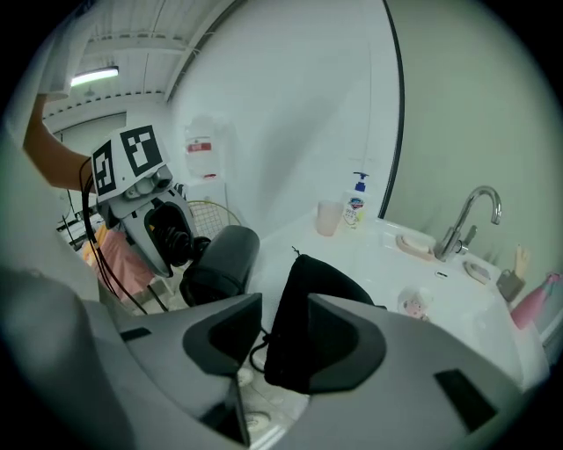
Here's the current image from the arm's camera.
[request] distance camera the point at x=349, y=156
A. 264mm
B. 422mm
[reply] B
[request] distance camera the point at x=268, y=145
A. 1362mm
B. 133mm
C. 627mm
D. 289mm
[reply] C
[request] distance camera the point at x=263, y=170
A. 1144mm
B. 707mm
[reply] B
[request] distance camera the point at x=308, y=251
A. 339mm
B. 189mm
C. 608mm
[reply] A
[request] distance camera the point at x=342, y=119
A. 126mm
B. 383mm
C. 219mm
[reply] B
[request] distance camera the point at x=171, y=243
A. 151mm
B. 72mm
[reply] A
